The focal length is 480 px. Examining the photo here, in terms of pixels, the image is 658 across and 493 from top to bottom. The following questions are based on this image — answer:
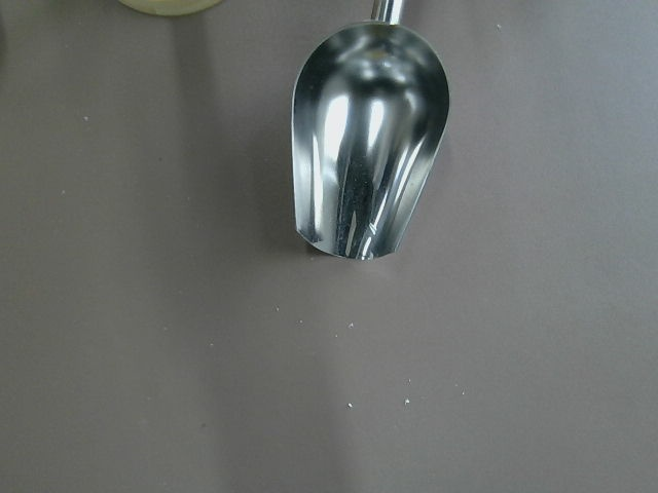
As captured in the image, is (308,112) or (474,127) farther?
(474,127)

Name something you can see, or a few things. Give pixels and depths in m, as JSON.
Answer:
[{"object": "metal scoop", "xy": [370, 143], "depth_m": 0.307}]

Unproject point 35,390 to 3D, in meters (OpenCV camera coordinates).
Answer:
(-0.219, 0.109, 0.352)

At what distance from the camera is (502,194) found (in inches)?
12.72

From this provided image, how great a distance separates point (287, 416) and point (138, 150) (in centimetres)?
22.0

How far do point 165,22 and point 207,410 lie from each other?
0.284 m

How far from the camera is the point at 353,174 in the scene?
0.311m

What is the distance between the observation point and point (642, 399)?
31.3 centimetres

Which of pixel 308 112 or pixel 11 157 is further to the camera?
pixel 11 157

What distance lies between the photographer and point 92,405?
13.70 inches

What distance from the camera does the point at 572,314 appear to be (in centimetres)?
31.8

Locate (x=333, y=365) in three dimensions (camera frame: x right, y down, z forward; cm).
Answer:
(0.2, 8.4, 33.2)

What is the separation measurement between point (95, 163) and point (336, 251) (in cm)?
19.1

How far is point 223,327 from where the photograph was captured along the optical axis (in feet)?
1.115

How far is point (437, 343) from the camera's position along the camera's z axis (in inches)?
12.83

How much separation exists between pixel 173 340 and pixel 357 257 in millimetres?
147

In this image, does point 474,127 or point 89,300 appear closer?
point 474,127

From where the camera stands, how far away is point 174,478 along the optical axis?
34.2 cm
